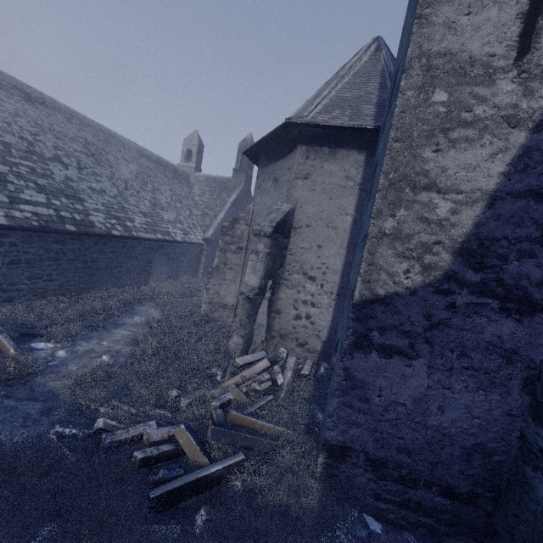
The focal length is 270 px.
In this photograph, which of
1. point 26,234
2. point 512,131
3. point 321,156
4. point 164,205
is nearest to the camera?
point 512,131

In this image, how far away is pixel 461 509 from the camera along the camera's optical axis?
3.79m

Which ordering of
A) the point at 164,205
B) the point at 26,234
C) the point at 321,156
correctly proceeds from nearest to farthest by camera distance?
the point at 321,156 < the point at 26,234 < the point at 164,205

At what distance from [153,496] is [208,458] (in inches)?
34.6

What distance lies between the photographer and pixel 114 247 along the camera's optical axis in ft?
39.6

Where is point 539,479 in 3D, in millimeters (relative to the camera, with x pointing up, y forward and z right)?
(-2448, 3191, 3147)

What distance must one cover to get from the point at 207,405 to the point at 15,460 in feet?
9.00

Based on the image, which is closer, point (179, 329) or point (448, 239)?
point (448, 239)

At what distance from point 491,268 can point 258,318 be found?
580 centimetres

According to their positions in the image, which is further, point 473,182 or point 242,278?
point 242,278

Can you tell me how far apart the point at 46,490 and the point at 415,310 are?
5.24 m

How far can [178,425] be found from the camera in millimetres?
4617

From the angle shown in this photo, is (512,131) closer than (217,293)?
Yes

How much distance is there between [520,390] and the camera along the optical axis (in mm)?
3574

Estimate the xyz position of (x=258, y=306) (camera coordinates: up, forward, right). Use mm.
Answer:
(-1040, 8016, -388)

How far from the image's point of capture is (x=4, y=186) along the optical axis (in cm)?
868

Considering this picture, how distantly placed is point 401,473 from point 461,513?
0.89 metres

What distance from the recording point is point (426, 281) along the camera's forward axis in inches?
150

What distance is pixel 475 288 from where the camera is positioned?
3662 millimetres

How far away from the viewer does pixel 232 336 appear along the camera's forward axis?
817 cm

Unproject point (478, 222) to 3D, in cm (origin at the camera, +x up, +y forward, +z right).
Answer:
(65, 363, 276)

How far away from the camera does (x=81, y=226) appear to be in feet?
34.1

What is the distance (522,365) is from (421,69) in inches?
165
